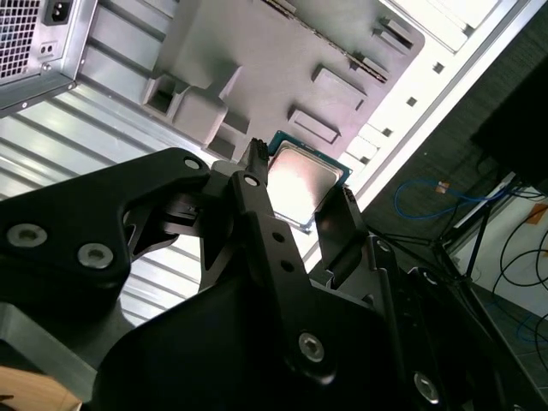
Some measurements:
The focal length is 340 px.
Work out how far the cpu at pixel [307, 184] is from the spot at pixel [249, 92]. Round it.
Around 23 cm.

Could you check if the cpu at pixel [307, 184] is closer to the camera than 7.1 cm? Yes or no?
No.

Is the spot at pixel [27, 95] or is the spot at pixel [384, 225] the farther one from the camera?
The spot at pixel [384, 225].

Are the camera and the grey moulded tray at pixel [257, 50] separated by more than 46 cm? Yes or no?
No.

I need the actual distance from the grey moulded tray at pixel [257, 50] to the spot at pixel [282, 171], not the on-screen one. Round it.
Around 22 cm.

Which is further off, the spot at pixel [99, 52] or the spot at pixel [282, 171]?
The spot at pixel [99, 52].

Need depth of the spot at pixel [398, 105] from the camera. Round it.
Around 36 cm.

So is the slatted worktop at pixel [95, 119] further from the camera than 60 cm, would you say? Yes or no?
No.

